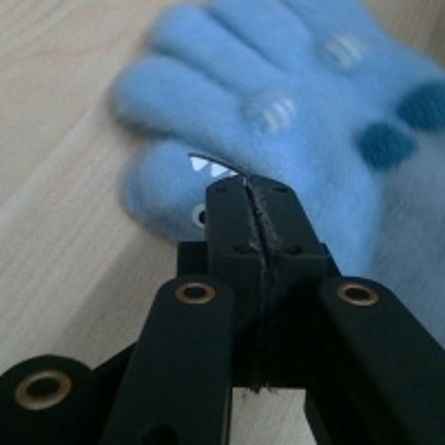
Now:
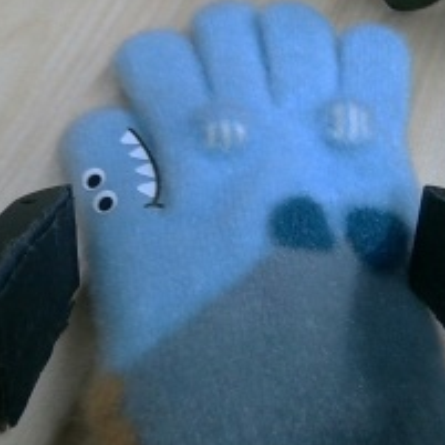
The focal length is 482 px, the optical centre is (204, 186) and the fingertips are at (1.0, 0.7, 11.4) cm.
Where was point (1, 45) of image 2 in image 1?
[104, 50]
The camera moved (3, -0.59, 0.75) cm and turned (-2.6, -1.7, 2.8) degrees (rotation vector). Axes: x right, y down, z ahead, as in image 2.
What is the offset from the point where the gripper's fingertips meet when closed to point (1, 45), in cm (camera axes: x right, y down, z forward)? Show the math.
Same point in image 1: (104, 50)
Lens distortion: small
With the camera's turn undone = (104, 50) rotated by (2.6, 1.7, -2.8) degrees = (110, 32)
Parallax in x = 110 - 1 = 109 px
Pixels from centre = 110 - 204 = -94 px
Depth = (focal length * move right - pixels from centre * move ahead) / parallax = (482 * 3 - (-94) * 0.75) / 109 = (1446 - (-70.5)) / 109 = 1516.5 / 109 = 13.9 cm
Right of the camera = (x - centre x) * depth / focal length = (1 - 204) * 13.9 / 482 = -5.9 cm
Down from the camera = (y - centre y) * depth / focal length = (45 - 186) * 13.9 / 482 = -4.1 cm
Offset = (right, down, depth) - fingertips = (-5.9, -4.1, 13.9) - (1.0, 0.7, 11.4) = (-6.9, -4.8, 2.5) cm
Would the fingertips close on that exact spot? no
